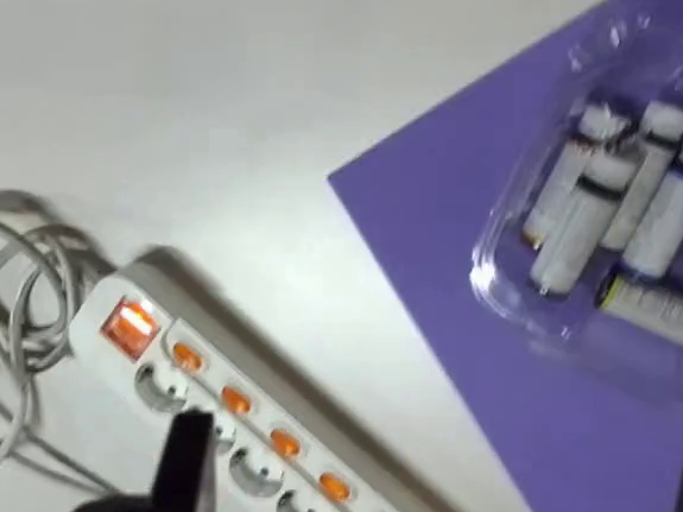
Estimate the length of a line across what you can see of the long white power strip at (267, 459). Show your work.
Actual span ≈ 8.2 cm
Edges: (236, 494), (316, 406)
Span in pixels = √((316 − 236)² + (494 − 406)²) = 119 px
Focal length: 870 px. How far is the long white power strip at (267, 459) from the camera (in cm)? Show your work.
Distance from the camera = focal length × actual span / span in pixels = 870 × 8.2 / 119 = 59.9 cm
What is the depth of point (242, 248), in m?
0.560
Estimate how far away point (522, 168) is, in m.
0.481
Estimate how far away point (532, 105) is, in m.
0.468
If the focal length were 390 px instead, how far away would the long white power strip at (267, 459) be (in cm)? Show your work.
Distance from the camera = focal length × actual span / span in pixels = 390 × 8.2 / 119 = 26.9 cm
